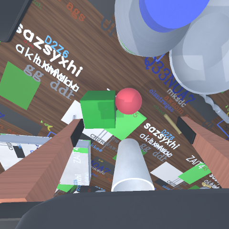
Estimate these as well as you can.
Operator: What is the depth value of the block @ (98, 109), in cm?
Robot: Maybe 16.8 cm.
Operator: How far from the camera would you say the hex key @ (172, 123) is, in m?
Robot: Around 0.221 m.
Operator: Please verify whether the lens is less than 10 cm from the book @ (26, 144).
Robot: No.
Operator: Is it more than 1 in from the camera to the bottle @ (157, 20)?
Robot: Yes.
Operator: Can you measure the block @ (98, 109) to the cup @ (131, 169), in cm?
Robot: About 10.1 cm apart.
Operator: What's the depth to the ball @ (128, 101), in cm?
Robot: Approximately 16.6 cm.
